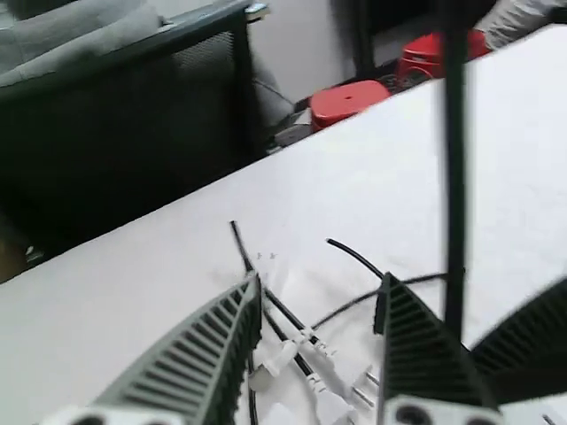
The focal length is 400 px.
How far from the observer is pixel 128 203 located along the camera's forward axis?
72.0 centimetres

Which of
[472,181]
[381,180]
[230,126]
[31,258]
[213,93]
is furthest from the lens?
[31,258]

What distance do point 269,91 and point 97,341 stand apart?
0.55 metres

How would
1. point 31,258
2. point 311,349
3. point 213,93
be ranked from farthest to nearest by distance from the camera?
1. point 31,258
2. point 213,93
3. point 311,349

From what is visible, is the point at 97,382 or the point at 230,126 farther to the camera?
the point at 230,126

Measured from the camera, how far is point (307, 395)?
260mm

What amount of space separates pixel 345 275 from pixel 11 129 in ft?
1.69

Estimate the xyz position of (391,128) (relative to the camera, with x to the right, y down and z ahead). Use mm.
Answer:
(137, -106, 511)

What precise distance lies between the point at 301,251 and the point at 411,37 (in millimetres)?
2754

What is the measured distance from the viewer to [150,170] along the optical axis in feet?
2.27

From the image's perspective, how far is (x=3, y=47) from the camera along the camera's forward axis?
1.835 ft

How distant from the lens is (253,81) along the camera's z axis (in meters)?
0.70

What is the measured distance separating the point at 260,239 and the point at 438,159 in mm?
209

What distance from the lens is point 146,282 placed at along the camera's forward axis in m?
0.40

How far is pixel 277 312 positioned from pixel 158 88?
1.420ft

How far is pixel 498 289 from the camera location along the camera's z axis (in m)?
0.28

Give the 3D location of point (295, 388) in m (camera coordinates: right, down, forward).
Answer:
(0.008, 0.117, 0.266)

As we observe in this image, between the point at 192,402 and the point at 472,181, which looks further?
the point at 472,181

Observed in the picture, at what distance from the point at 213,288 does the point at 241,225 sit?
8.9 centimetres

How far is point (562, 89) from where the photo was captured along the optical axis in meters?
0.47

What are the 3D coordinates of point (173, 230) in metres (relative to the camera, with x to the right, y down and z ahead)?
(-0.127, 0.021, 0.462)

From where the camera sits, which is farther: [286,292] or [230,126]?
[230,126]

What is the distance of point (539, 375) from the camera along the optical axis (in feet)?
0.36
